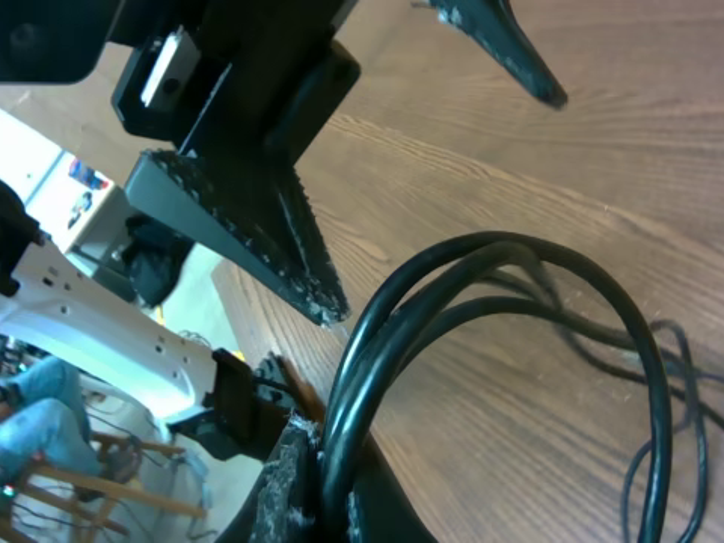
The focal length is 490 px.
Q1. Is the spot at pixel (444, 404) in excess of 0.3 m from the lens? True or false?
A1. true

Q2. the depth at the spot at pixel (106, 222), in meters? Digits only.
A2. 3.251

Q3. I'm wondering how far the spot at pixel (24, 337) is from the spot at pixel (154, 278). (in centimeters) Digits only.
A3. 313.5

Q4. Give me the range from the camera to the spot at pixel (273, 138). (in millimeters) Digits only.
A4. 179

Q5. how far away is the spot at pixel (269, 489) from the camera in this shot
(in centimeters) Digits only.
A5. 6.7

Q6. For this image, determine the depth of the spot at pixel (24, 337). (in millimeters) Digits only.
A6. 343

